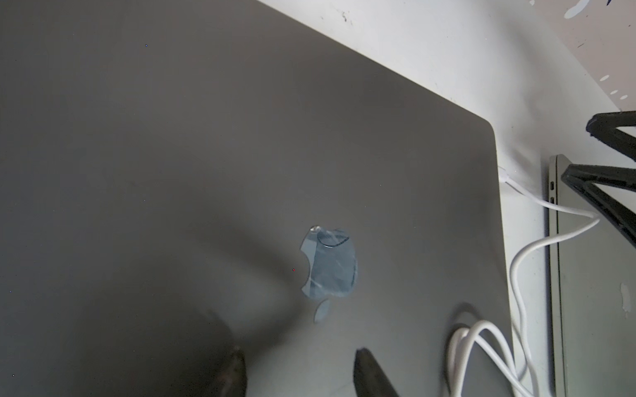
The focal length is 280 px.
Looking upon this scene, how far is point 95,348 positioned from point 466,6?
0.328 meters

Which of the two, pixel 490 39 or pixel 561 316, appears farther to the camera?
pixel 490 39

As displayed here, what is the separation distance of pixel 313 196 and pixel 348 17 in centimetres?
11.2

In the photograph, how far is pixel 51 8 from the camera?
0.082 m

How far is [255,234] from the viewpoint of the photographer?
4.21 inches

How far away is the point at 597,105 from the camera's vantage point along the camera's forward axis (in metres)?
0.426

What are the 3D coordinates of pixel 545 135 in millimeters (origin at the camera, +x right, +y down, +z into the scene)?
(233, -60, 308)

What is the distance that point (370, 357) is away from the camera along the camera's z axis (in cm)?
8.9

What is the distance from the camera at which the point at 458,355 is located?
0.162 m

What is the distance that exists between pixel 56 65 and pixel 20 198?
0.040m

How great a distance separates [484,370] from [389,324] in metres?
0.086

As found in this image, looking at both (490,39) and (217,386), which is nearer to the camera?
(217,386)

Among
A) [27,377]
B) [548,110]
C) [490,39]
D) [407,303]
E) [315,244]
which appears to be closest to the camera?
[27,377]

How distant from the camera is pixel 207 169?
0.331ft

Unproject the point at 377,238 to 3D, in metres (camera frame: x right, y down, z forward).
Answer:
(0.029, 0.019, 0.142)

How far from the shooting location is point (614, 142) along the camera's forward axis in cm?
21.7

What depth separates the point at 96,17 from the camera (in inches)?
3.50

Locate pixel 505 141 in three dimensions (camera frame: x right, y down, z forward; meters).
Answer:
(0.162, -0.046, 0.257)

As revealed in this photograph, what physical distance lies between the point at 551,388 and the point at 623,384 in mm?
127

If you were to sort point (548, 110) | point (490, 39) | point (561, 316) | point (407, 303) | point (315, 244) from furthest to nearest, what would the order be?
point (548, 110), point (490, 39), point (561, 316), point (407, 303), point (315, 244)

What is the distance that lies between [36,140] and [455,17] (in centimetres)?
28.3

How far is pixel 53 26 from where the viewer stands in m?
0.082

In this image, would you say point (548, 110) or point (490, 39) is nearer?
point (490, 39)
